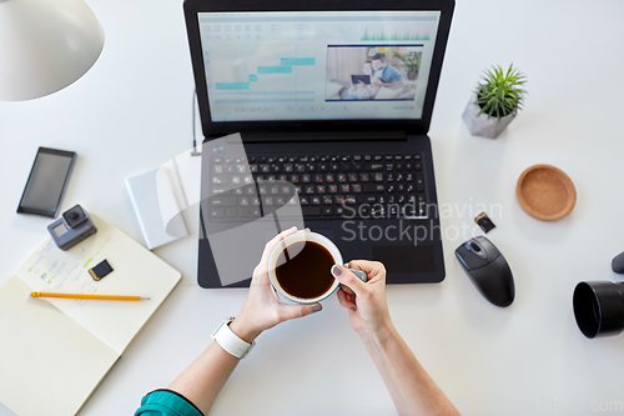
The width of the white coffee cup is 93 mm.
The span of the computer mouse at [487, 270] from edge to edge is 59 mm.
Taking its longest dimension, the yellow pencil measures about 179 mm.
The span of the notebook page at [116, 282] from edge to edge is 163 mm.
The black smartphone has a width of 62 mm.
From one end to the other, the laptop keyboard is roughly 342 mm.
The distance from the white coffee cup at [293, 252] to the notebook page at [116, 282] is 302 mm.
